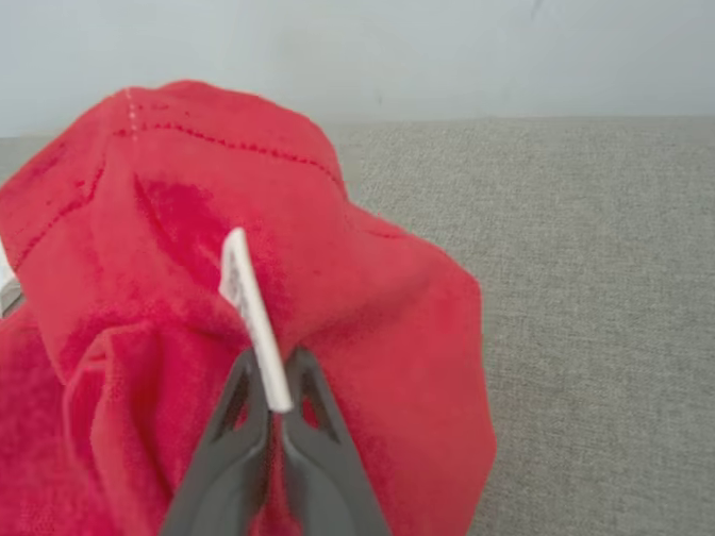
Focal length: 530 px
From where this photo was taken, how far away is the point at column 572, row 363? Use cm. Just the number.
16.9
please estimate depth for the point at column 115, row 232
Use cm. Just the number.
10.4
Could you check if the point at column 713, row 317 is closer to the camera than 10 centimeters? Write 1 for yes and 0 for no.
0
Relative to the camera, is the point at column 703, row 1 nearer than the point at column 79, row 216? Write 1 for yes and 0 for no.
0
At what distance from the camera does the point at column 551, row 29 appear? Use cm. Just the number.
37.1
